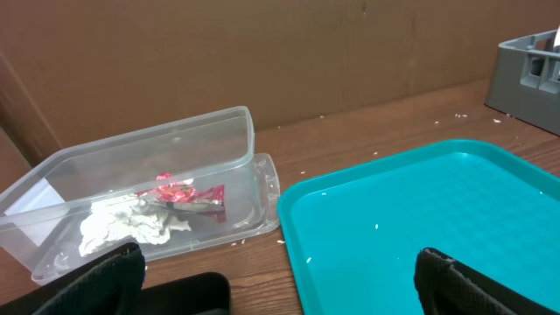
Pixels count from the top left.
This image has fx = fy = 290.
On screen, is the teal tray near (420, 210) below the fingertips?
no
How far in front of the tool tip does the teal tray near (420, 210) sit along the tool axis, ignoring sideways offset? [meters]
0.193 m
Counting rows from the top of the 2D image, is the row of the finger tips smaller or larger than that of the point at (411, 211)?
larger
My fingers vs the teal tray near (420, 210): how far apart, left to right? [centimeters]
15.9 cm right
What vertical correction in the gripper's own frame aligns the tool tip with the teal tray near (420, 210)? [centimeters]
12.3 cm down
